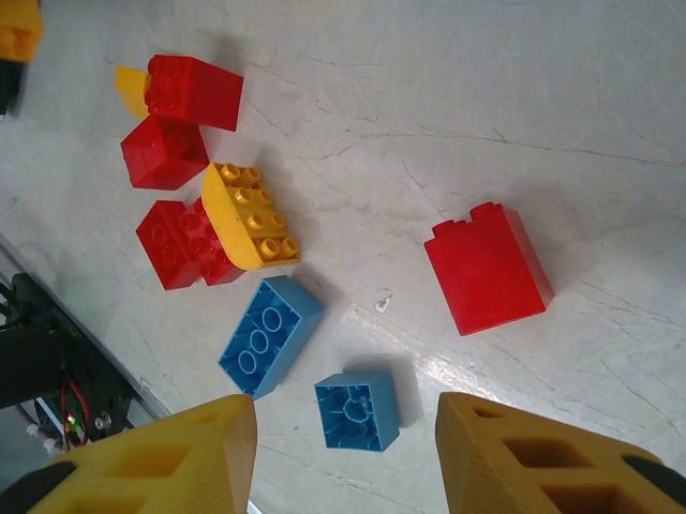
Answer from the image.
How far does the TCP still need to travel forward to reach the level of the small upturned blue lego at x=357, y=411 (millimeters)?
85
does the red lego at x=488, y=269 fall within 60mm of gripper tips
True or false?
false
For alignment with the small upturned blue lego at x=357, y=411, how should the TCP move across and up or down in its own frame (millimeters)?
right 8, down 87
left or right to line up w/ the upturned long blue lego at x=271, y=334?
left
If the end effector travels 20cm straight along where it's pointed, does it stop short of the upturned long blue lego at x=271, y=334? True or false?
false
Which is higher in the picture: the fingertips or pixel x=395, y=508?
the fingertips
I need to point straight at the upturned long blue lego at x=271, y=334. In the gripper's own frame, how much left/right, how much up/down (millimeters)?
left 37, down 63
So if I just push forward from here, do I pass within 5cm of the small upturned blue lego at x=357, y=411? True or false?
false
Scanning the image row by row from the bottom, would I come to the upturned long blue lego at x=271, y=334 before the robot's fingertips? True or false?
false
